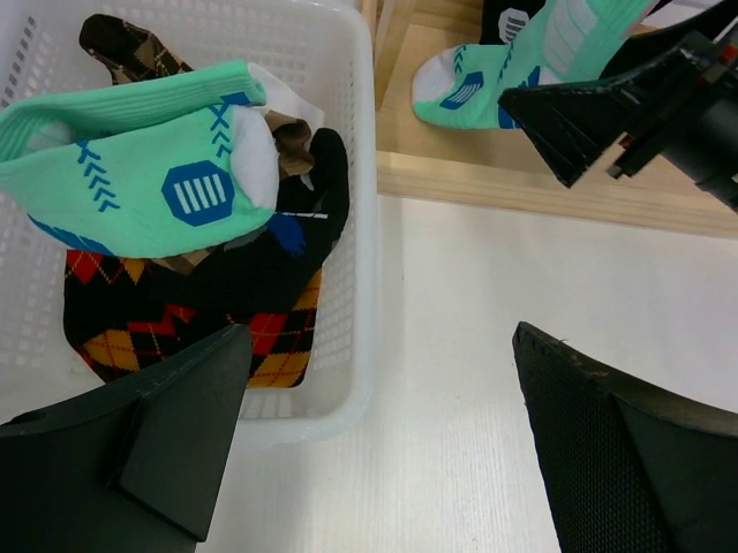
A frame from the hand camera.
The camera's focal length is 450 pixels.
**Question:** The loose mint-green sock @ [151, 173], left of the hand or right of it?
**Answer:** left

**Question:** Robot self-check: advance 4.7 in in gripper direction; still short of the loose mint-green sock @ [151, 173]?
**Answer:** yep

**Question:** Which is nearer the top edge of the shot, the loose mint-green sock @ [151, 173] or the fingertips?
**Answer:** the loose mint-green sock @ [151, 173]

